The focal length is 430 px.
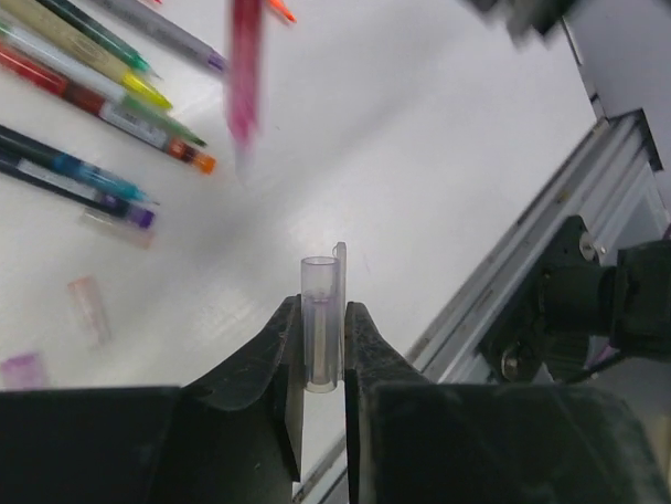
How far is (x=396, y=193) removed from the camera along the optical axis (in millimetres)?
316

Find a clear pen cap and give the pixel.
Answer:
[321,281]

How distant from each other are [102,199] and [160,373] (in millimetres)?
91

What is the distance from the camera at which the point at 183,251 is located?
0.758 ft

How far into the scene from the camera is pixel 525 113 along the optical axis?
1.349 feet

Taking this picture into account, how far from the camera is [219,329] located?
9.45 inches

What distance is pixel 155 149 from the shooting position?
22.5 cm

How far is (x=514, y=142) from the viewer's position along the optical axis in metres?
0.400

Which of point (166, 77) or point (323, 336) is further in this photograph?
point (166, 77)

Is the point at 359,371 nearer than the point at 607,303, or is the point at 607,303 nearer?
the point at 359,371

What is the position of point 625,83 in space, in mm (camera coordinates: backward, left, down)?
(-514, -351, -204)

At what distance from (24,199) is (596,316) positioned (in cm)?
39.1

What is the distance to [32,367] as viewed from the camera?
0.193m

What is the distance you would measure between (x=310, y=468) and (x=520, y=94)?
1.217 ft

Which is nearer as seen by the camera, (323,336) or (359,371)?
(359,371)

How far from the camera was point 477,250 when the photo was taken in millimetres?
364

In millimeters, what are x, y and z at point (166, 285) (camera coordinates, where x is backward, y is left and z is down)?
(-225, 88, 18)

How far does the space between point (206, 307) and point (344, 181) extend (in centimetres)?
12.1
